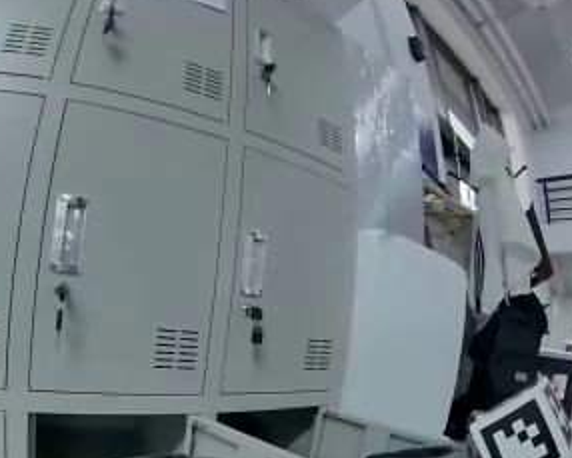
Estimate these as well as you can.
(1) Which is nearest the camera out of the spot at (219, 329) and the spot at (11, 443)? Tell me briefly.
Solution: That would be the spot at (11, 443).
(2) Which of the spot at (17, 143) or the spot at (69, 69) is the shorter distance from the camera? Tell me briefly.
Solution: The spot at (17, 143) is closest.
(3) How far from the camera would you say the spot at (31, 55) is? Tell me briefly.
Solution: Maybe 33.6cm.
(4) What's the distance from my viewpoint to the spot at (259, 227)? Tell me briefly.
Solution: 52.7cm, roughly.
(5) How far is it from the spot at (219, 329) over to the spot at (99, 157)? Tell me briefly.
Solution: Around 31.6cm.
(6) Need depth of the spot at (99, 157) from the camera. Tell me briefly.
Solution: 37.5cm from the camera.
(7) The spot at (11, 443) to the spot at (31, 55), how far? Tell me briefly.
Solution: Close to 57.7cm.
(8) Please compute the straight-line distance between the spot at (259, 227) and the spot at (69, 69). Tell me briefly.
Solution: Looks like 39.3cm.
